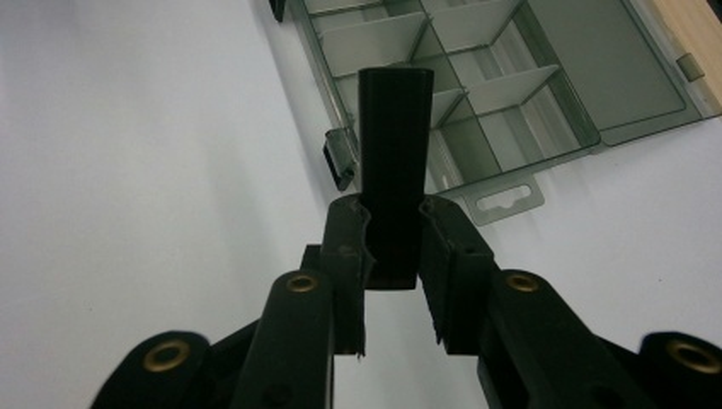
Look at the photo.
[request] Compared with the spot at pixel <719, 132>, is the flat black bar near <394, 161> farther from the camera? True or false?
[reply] False
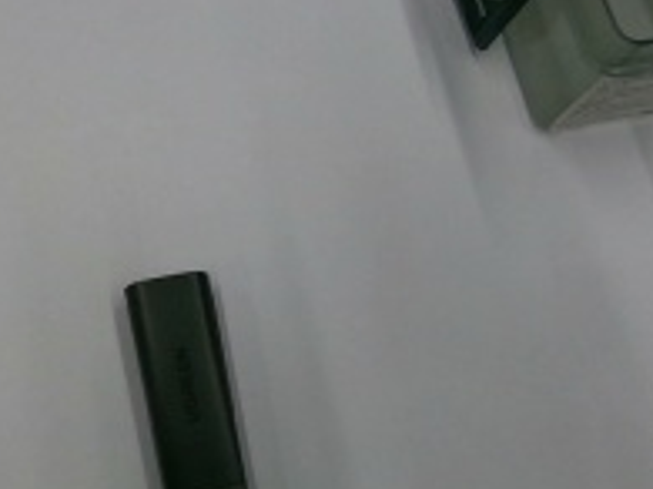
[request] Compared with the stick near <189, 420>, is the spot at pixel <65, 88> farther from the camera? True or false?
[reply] True
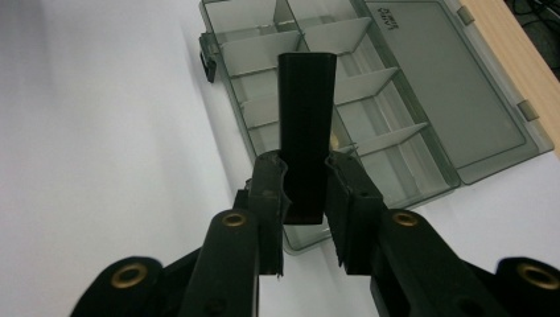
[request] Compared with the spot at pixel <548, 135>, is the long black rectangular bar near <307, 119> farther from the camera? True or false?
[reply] False
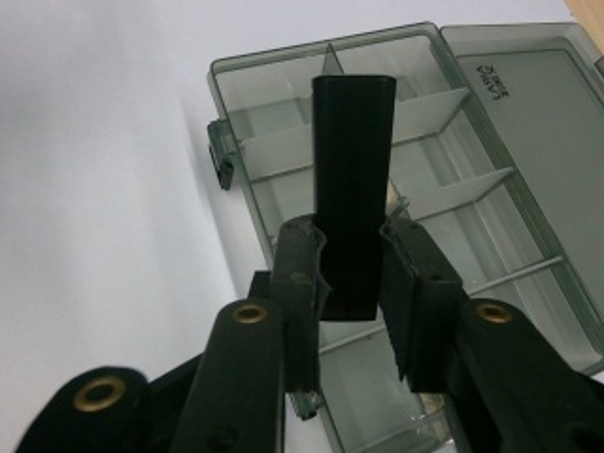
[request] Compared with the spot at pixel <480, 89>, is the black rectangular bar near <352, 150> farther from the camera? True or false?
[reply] False
